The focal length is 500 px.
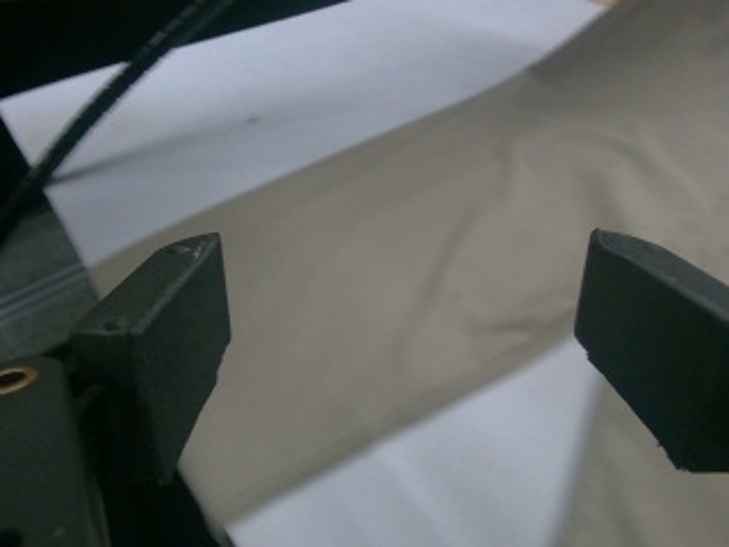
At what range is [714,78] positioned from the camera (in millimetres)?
354

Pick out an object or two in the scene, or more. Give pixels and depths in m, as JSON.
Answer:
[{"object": "trouser leg", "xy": [399, 249], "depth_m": 0.244}]

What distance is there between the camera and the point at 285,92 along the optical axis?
1.196ft

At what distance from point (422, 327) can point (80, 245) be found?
7.22 inches

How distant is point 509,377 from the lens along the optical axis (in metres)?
0.193

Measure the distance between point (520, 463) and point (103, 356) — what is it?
0.479ft

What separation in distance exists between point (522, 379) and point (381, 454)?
6.3 centimetres

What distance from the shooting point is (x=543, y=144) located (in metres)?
0.302

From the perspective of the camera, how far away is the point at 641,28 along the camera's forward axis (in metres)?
0.428

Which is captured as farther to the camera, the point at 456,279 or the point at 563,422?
the point at 456,279

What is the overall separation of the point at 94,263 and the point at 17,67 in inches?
33.47

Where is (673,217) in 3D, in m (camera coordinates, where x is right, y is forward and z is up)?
(0.158, 0.251, 0.029)

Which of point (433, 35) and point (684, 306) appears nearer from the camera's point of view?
point (684, 306)

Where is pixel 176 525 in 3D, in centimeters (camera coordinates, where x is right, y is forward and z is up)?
(-6.1, 16.2, -8.2)

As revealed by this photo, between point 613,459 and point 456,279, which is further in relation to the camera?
point 456,279

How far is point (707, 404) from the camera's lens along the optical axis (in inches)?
2.85

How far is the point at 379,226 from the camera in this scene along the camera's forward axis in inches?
10.11

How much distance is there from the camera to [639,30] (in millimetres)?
422
